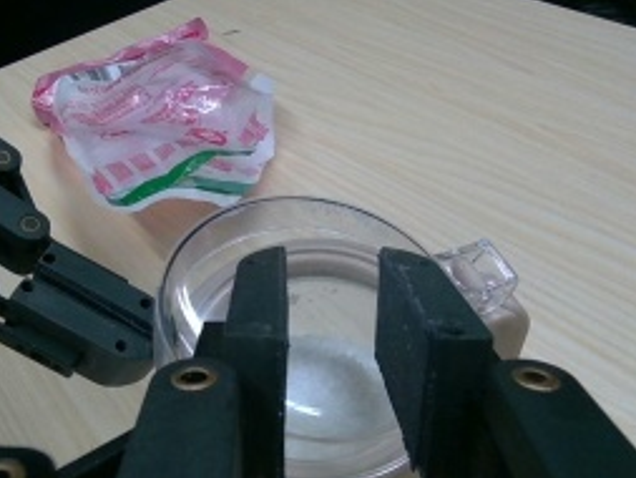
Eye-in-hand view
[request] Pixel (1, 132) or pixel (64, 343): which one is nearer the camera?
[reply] The closer one is pixel (64, 343).
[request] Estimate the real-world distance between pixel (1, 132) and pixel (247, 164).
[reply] It comes to 22 cm.
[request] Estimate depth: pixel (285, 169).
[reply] 35 cm.
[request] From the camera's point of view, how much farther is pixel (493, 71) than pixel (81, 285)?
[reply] It's 28 cm deeper.
